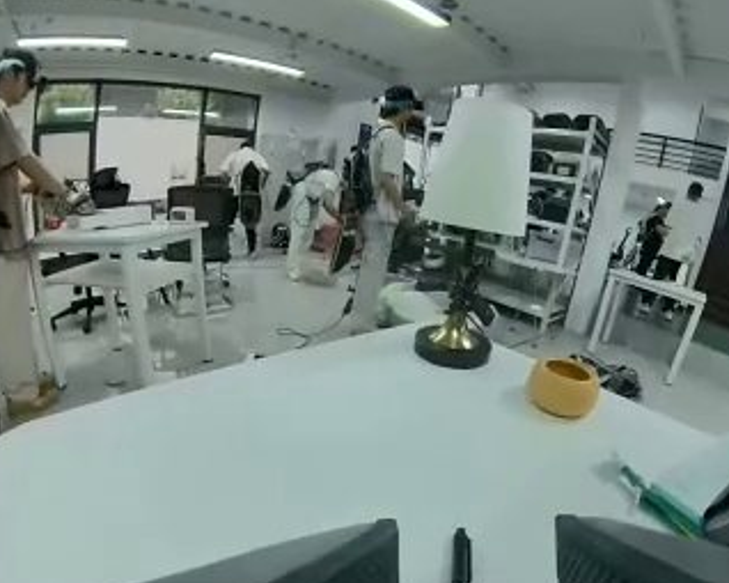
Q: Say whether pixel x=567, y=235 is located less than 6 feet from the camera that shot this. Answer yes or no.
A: no
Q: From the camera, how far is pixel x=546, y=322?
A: Approximately 9.1 feet.
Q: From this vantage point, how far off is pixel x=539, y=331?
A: Estimated at 9.0 feet.
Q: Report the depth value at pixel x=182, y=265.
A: The depth is 6.1 feet.
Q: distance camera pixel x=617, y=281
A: Pixel x=617, y=281 sits about 7.9 feet away.
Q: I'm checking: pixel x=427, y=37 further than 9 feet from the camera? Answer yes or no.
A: yes
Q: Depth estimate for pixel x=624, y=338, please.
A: The depth is 8.6 feet.
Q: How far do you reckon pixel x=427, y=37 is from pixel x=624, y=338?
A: 12.2 feet
